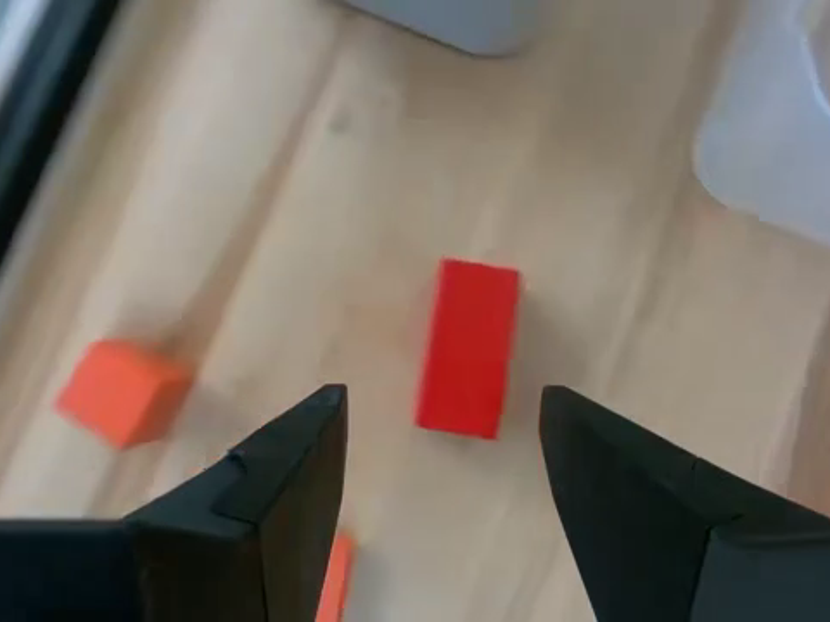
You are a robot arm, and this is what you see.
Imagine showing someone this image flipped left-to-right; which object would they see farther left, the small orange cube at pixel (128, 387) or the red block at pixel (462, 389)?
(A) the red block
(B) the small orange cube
A
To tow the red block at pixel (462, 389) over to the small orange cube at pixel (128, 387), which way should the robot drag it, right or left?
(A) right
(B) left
B
